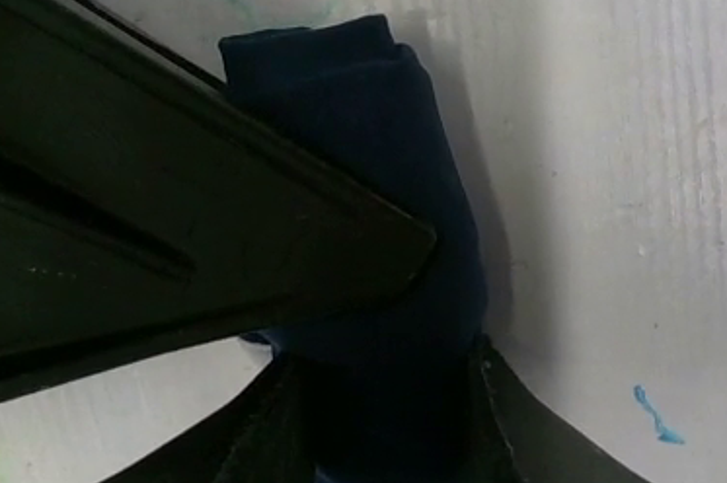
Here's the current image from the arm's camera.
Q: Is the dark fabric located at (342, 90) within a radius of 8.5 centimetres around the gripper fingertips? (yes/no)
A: yes
